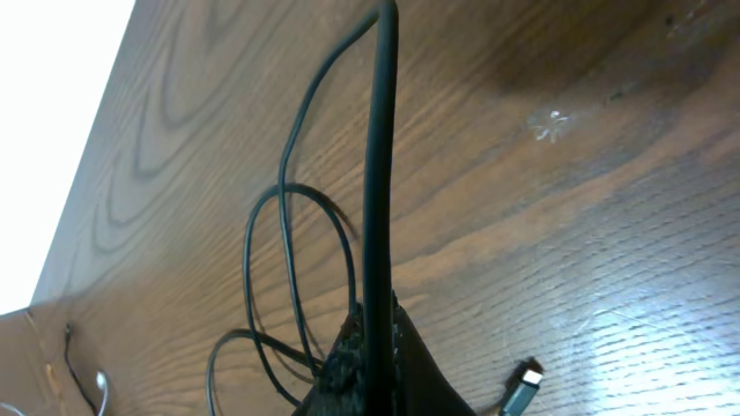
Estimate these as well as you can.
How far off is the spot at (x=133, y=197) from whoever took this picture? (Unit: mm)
418
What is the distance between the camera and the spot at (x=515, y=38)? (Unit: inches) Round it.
7
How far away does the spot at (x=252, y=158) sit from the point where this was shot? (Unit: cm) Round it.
29
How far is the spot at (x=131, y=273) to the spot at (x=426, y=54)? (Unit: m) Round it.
0.45
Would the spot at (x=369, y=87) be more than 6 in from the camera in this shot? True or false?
true
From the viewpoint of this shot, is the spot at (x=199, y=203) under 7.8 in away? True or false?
false
